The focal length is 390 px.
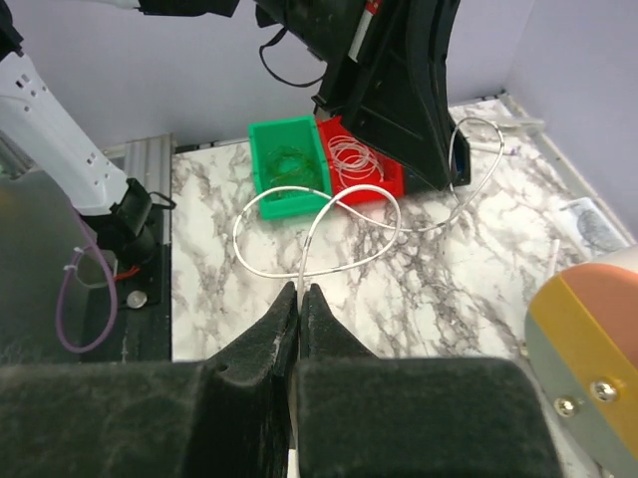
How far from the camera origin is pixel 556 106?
0.746 m

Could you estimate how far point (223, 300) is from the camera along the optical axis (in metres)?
0.593

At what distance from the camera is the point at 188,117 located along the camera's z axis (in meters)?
0.790

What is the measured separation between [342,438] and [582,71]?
0.842 meters

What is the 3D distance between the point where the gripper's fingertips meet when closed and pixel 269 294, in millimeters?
457

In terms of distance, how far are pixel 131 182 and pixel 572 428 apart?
63.9cm

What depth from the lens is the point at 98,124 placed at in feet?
2.497

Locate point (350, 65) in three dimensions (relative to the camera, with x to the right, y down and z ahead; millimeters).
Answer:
(18, -114, 251)

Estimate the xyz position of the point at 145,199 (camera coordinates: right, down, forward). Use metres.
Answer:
(-0.257, -0.061, 0.565)

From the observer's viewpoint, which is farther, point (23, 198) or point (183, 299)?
point (23, 198)

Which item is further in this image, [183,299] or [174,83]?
[174,83]

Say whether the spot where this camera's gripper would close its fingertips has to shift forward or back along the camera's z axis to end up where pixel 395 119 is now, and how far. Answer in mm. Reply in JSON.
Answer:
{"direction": "forward", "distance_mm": 113}

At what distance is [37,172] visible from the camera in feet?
2.506

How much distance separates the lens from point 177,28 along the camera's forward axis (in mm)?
652

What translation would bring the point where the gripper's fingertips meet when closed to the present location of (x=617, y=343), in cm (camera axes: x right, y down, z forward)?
(27.5, 7.3, 20.3)

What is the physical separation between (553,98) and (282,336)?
33.60 inches

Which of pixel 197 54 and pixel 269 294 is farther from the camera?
pixel 197 54

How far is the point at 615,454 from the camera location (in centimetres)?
39.6

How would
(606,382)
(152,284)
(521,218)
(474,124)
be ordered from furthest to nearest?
(474,124)
(521,218)
(152,284)
(606,382)

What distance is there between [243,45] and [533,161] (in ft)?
1.904

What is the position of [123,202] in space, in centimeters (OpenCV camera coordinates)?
(-26.7, -5.3, 52.1)

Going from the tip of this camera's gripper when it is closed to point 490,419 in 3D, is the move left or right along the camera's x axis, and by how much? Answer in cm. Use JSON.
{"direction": "right", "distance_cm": 1.9}

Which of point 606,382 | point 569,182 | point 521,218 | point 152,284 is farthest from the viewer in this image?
point 569,182

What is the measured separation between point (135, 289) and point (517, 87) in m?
0.864

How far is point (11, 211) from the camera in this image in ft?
2.321

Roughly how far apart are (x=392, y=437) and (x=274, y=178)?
0.716 metres

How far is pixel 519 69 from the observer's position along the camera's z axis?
828mm
